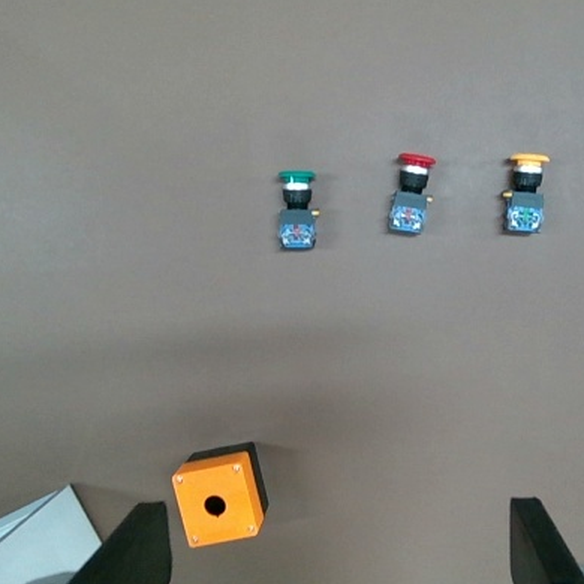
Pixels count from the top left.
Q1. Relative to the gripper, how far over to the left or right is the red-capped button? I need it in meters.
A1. 0.056 m right.

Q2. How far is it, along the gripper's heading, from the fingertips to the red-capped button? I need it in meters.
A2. About 0.421 m.

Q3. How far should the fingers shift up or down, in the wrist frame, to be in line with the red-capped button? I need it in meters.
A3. 0.146 m up.

